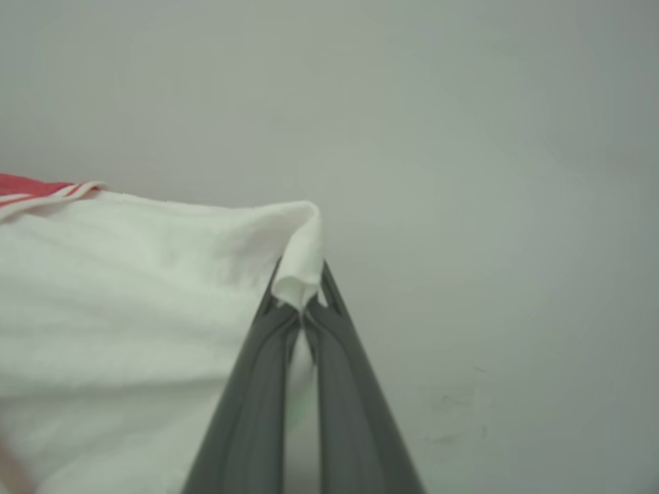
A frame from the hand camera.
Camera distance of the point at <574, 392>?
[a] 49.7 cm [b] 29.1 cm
a
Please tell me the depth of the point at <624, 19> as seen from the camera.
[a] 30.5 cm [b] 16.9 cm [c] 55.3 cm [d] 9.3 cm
a
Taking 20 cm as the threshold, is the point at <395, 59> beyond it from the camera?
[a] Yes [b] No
a
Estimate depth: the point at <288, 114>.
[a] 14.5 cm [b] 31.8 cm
b
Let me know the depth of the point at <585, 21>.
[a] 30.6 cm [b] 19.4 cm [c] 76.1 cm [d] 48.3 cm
a
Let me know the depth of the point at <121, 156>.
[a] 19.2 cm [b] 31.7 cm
b
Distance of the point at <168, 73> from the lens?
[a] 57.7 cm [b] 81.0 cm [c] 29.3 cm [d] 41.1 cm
c
